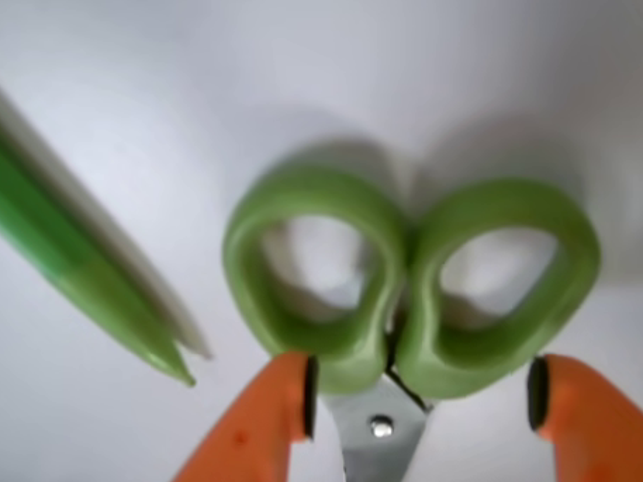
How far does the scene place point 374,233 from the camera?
6.4 cm

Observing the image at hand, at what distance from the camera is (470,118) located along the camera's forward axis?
0.060 m

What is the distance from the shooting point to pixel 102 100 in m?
0.063

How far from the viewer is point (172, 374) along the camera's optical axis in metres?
0.086

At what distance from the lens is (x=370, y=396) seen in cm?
8.7

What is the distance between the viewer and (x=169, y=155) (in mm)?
67

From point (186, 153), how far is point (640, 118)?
0.059 m

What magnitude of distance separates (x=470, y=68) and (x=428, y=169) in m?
0.014

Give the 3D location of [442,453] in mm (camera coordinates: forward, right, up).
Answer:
(105, 27, -47)

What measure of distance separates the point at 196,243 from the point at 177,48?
0.029 metres

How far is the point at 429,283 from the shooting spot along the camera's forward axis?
68 millimetres

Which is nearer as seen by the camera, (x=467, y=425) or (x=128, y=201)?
(x=128, y=201)

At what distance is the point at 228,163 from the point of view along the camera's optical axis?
0.219 feet

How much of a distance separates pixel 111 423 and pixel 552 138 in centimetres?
10.1

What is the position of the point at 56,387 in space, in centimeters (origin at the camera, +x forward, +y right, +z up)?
(9.9, -5.3, -2.9)

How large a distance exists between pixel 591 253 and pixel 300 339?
46 millimetres

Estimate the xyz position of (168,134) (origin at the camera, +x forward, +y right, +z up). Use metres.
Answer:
(0.065, -0.020, 0.014)

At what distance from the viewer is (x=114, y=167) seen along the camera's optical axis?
6.9 cm

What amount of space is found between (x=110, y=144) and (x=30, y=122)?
1.0cm

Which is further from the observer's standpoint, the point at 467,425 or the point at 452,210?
the point at 467,425

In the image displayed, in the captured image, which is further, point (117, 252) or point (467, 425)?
point (467, 425)
